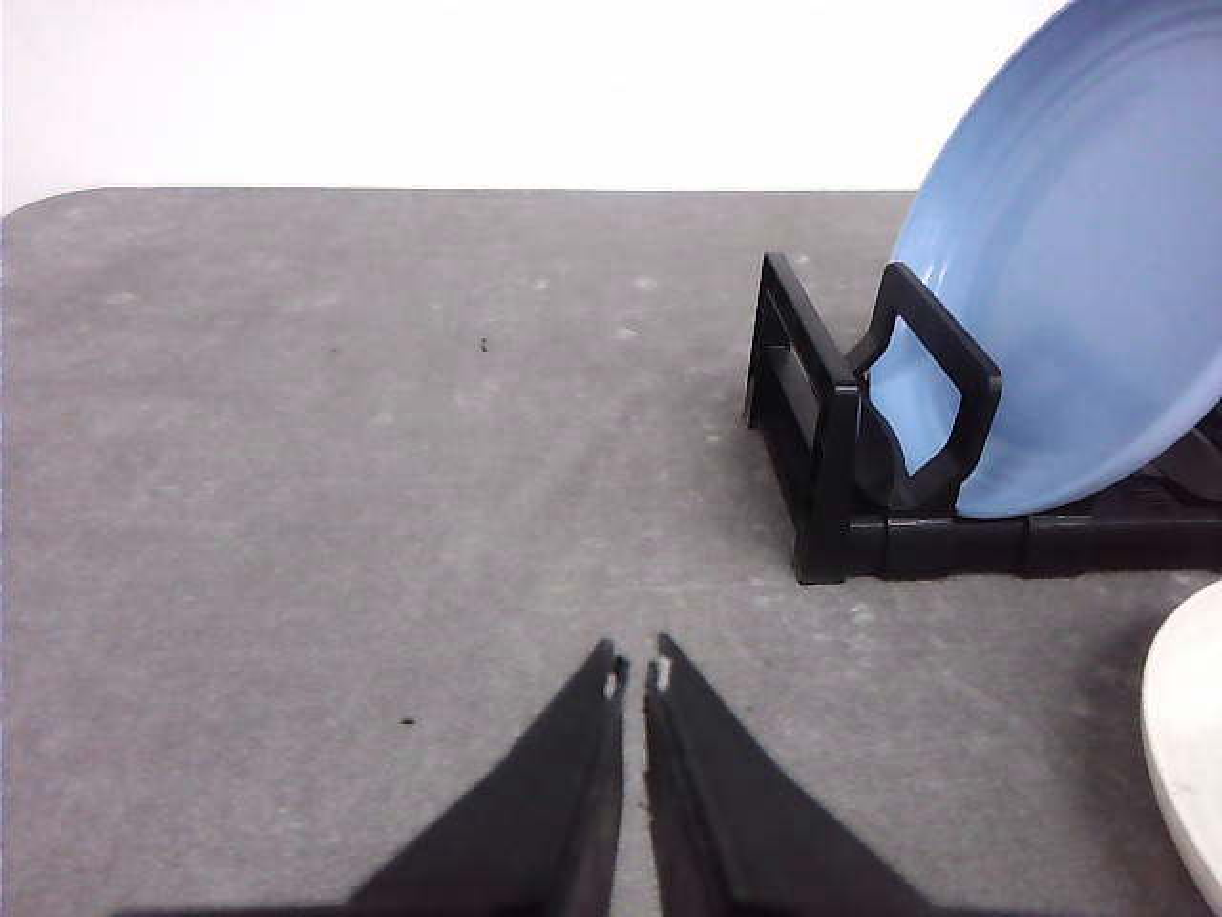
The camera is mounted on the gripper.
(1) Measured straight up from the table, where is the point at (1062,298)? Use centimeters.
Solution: 8.3
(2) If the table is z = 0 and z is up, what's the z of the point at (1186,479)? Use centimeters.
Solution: 2.5
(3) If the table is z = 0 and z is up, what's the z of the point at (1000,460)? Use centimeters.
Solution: 3.3
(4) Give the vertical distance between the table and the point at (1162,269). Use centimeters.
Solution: 10.9
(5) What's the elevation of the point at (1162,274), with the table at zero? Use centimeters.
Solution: 10.8
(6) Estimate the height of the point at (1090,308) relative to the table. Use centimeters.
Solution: 8.7
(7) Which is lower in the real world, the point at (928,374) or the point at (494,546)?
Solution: point at (494,546)
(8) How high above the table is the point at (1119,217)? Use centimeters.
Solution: 11.5
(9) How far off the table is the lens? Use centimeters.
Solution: 20.5
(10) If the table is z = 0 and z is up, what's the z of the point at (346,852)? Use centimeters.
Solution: 0.0
